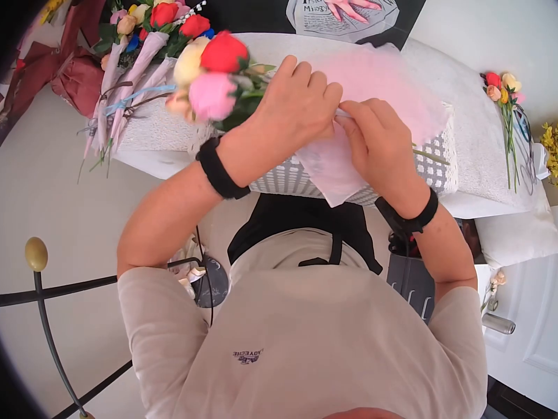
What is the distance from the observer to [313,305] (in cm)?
30.7

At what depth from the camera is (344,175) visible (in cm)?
29.2

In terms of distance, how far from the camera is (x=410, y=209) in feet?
0.79

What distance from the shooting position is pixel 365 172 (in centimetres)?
23.8

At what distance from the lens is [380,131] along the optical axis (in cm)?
20.0

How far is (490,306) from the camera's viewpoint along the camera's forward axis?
534mm

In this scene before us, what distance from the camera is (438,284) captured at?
30.0 centimetres

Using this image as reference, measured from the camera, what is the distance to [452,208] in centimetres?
46.7

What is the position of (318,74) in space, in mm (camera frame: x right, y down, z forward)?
(43, -161, 216)

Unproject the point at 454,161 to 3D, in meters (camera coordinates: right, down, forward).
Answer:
(0.320, -0.090, 0.290)

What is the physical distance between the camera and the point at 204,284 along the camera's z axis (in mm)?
1226

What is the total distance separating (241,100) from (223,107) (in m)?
0.04

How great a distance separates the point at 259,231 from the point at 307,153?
328mm

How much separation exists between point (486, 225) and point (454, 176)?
29.87 inches

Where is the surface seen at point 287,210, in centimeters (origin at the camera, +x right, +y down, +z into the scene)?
(2.4, 0.3, 59.1)

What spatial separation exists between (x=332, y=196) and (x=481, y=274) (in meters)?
0.91
